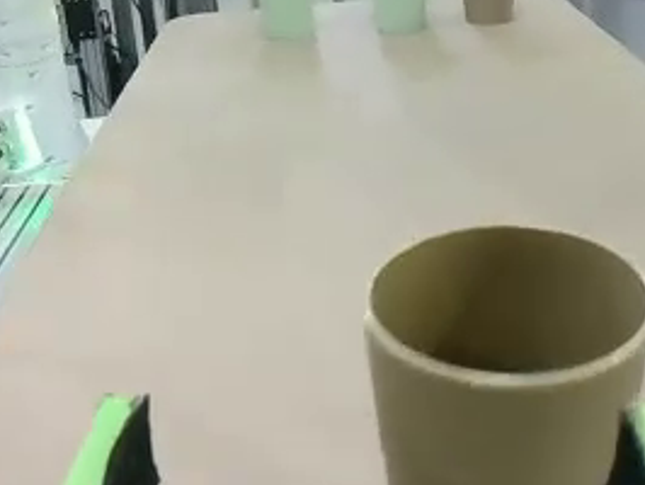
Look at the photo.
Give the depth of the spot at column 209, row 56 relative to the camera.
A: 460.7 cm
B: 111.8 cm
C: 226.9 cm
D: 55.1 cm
B
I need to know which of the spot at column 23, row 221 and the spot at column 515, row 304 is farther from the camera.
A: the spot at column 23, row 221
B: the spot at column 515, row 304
A
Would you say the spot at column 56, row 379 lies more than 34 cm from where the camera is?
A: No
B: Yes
B
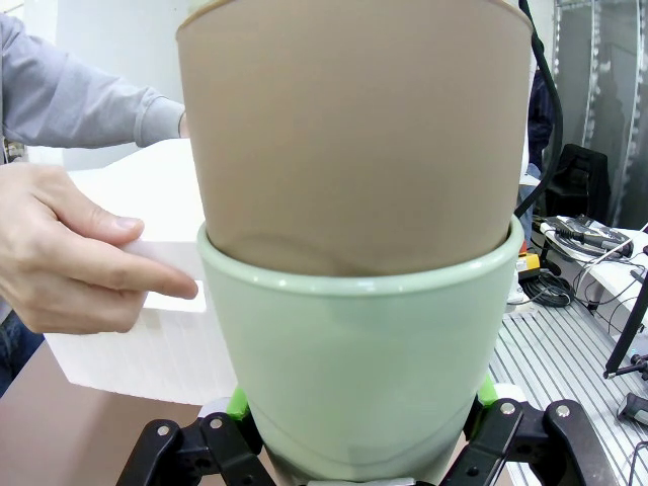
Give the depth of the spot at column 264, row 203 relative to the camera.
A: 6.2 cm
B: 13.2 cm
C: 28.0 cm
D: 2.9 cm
A
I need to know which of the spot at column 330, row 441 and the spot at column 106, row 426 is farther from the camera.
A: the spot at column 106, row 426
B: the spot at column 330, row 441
A
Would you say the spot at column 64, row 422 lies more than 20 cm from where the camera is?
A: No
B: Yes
B
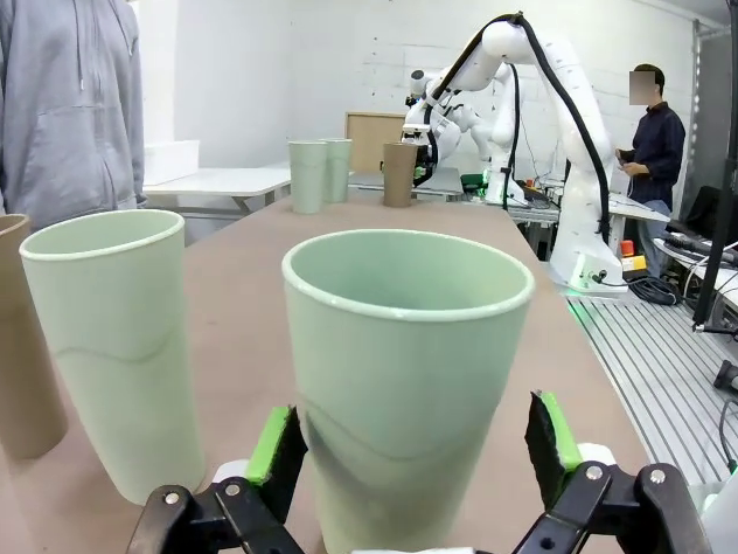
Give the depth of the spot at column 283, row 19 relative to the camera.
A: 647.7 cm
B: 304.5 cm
B
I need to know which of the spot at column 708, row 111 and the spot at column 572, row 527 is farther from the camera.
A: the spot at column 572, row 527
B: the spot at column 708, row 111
B
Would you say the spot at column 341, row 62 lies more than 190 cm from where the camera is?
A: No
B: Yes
B
